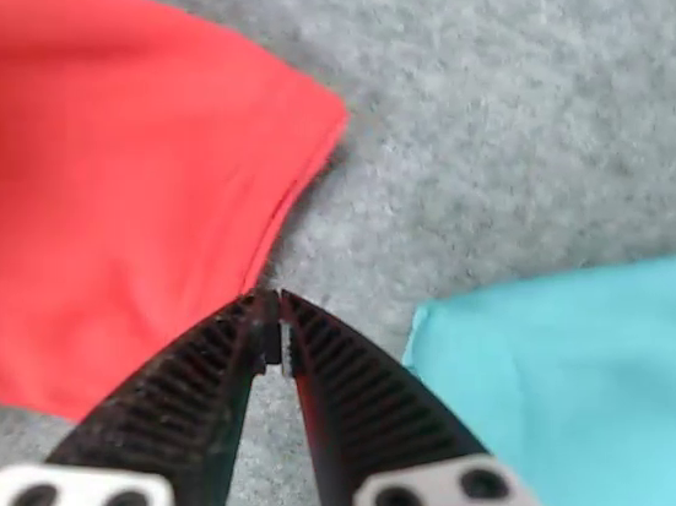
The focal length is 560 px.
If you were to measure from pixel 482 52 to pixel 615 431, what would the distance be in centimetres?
14.4

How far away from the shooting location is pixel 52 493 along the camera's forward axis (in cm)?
7.4

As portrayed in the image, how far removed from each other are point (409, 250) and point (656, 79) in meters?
0.106

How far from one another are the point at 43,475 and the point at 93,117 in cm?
13.4

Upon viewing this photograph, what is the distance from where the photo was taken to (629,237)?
0.713ft

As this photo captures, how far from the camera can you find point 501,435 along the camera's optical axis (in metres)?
0.194

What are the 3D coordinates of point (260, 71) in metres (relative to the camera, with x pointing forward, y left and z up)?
(0.179, 0.025, 0.059)

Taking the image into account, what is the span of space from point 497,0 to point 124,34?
0.122m

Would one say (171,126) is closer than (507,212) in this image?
Yes

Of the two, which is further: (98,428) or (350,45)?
(350,45)

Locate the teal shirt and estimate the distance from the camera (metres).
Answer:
[567,374], 0.198 metres

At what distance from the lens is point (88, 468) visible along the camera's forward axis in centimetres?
7.9

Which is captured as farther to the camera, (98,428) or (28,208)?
(28,208)

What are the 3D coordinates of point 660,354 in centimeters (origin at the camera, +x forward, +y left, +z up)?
(20.9, -11.7, -3.7)

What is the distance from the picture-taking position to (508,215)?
0.683ft

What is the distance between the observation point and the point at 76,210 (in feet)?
0.614

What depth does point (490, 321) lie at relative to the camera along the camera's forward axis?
0.633 feet

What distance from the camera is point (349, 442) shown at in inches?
3.53
